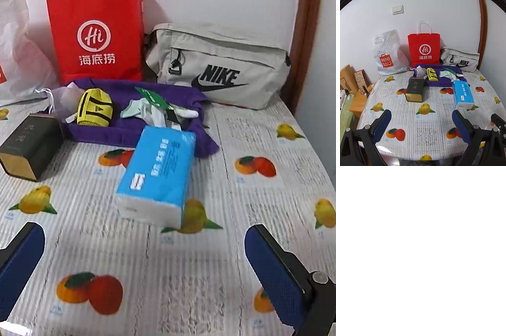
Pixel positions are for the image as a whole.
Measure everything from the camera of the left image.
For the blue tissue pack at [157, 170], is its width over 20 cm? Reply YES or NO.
NO
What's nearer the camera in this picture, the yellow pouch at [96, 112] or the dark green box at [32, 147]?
the dark green box
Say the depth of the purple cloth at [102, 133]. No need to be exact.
approx. 44 cm
